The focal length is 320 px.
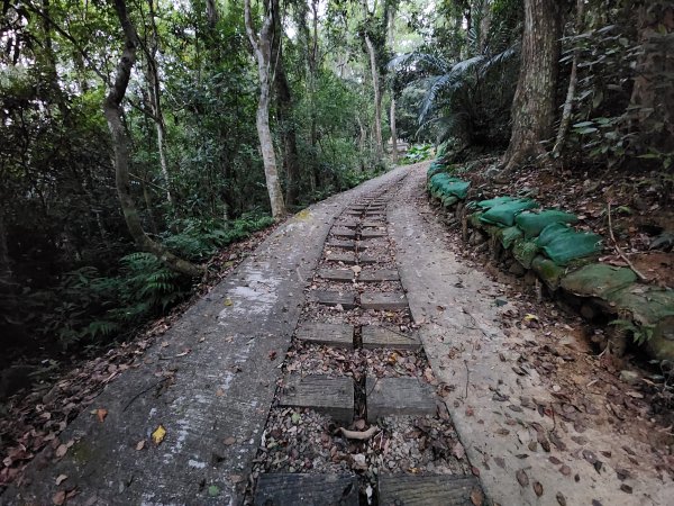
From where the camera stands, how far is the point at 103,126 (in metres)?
6.05

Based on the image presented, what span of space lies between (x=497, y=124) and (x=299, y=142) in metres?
5.49

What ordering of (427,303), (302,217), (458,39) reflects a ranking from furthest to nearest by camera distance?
(458,39), (302,217), (427,303)

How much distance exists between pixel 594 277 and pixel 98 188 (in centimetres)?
681

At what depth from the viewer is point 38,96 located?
4230 millimetres

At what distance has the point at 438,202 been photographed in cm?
631

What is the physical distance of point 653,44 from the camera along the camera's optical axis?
7.83 feet

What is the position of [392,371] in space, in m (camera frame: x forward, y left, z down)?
(2.18, -0.38, 0.81)

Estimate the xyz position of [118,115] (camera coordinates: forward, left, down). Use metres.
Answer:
(2.85, 1.94, -1.22)

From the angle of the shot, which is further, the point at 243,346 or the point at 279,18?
the point at 279,18

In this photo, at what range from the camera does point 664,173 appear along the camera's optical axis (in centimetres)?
232

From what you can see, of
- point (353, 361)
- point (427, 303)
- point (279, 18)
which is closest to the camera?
point (353, 361)

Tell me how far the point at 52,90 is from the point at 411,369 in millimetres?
5771

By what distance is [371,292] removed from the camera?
327 cm

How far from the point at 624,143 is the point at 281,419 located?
12.6 ft

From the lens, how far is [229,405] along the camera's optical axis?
6.15 feet

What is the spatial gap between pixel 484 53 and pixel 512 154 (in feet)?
12.9

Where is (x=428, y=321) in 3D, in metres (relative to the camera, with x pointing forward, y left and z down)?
(2.71, -0.77, 0.58)

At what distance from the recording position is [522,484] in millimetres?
1424

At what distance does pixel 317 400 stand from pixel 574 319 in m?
2.02

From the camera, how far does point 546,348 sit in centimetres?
224

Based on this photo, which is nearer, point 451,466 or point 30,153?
point 451,466

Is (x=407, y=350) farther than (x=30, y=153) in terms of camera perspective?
No
